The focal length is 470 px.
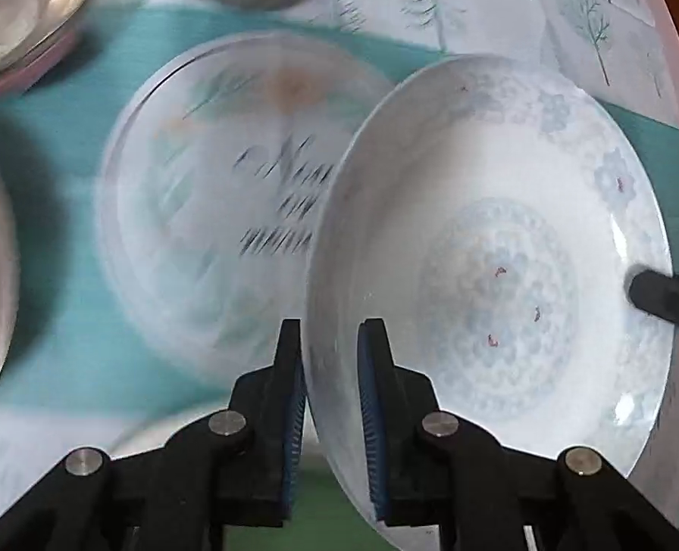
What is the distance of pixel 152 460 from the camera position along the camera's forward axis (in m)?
0.077

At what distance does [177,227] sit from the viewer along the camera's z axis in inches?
8.84

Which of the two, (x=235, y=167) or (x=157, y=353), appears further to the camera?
(x=235, y=167)

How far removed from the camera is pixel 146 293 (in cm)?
21.7

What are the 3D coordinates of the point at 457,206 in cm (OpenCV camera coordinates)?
(4.2, -2.4, 16.2)

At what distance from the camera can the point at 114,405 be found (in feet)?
0.677

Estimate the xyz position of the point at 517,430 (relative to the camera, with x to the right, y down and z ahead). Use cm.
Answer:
(7.0, 6.3, 16.9)

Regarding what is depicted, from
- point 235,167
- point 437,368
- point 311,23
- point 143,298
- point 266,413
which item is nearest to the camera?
point 266,413

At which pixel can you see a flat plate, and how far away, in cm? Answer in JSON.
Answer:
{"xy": [223, 189], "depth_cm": 23.4}

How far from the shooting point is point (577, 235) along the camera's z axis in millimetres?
185

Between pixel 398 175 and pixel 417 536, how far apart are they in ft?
0.380

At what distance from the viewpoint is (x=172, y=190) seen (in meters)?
0.224

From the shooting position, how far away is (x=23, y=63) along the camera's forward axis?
0.471 ft

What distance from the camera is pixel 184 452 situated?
0.072m

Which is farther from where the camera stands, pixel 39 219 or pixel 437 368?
pixel 39 219

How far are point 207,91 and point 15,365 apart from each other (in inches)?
7.01

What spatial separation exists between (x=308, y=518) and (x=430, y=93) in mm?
214

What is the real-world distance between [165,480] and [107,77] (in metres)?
0.223
